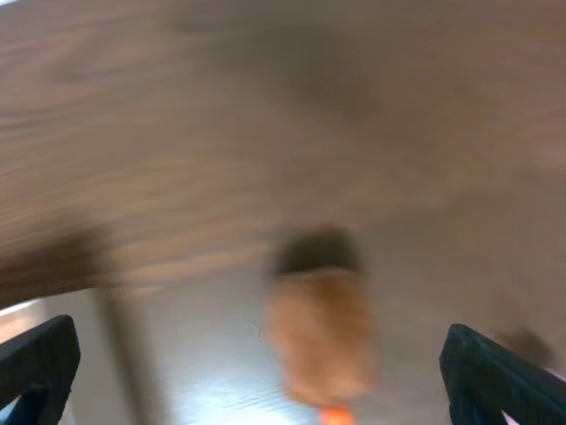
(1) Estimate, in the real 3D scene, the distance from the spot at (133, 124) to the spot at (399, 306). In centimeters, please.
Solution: 31.3 cm
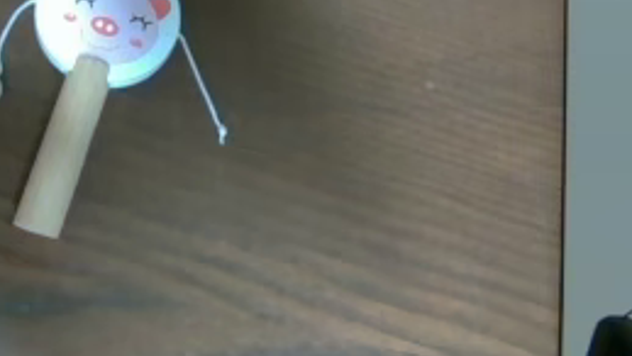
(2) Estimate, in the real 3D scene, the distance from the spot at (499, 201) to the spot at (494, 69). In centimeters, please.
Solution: 5.2 cm
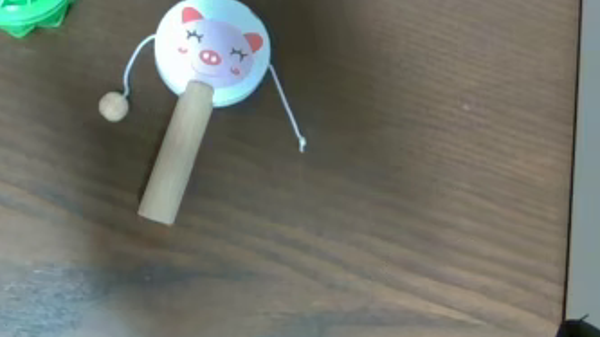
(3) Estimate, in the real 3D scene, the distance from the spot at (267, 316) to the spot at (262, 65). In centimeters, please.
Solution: 10.6 cm
